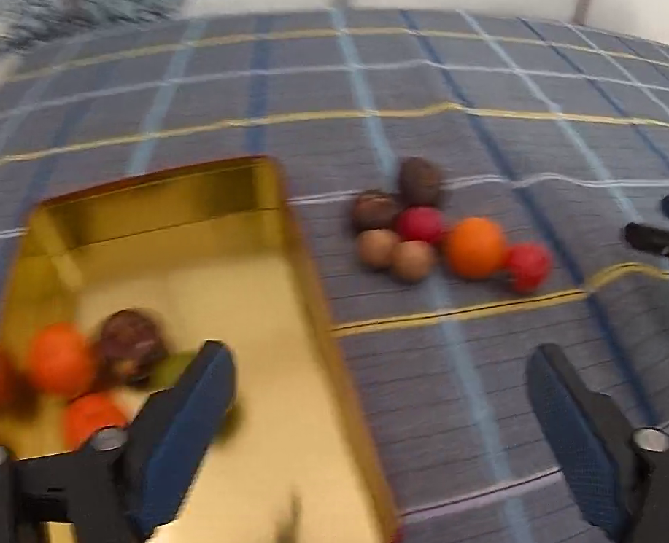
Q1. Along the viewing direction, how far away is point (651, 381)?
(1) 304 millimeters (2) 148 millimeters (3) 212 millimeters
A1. (3)

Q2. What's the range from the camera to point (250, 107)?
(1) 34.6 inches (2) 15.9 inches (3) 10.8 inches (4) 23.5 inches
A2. (2)

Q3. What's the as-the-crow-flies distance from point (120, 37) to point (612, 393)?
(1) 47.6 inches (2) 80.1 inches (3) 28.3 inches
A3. (3)

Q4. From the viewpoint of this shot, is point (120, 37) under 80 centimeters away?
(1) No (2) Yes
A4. (2)

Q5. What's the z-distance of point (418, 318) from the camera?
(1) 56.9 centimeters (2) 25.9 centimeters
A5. (2)

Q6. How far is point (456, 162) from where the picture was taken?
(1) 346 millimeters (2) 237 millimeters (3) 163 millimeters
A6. (1)

